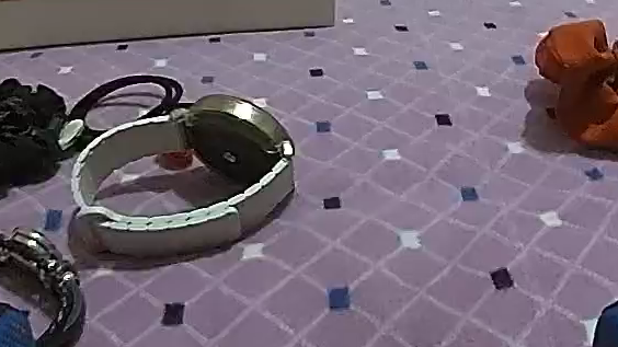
Input: If x were measured leftward from the right edge, which of the black scrunchie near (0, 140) and the image centre would have the higher x, the object or the centre?
Output: the object
Input: To blur out the black scrunchie for privacy, which half of the image can stay sharp, left or right?
Output: right
